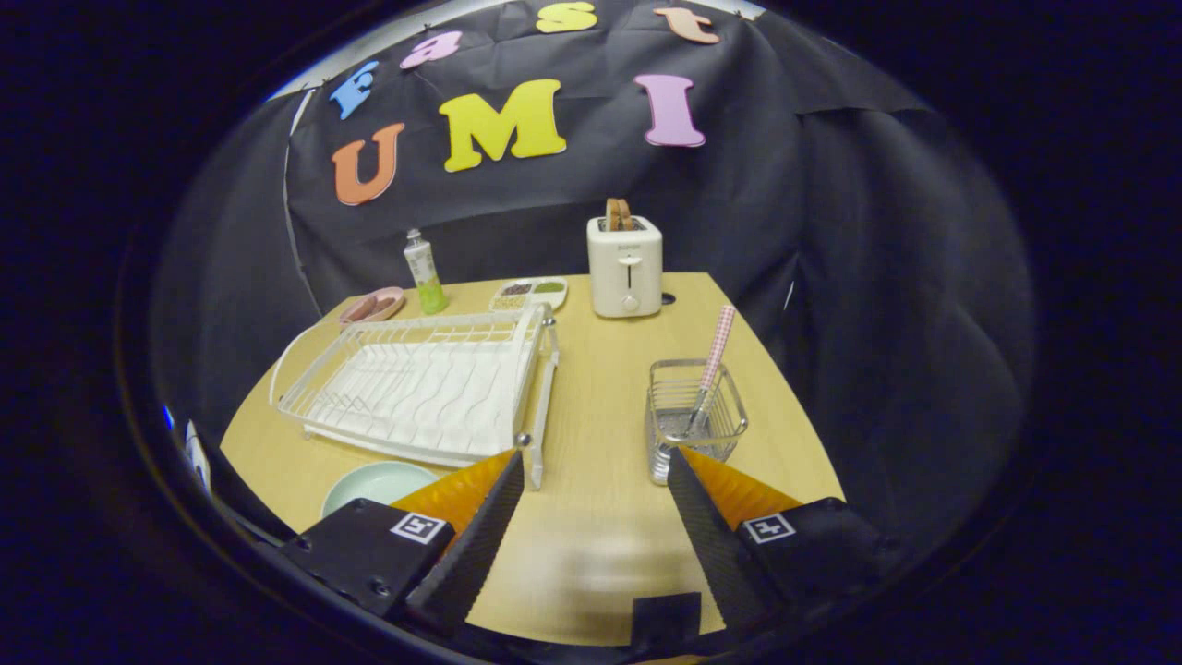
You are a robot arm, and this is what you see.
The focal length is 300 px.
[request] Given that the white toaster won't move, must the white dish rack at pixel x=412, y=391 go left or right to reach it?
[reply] Right.
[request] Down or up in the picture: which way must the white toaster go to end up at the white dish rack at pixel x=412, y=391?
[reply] Down.
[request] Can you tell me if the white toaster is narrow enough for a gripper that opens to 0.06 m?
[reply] No.
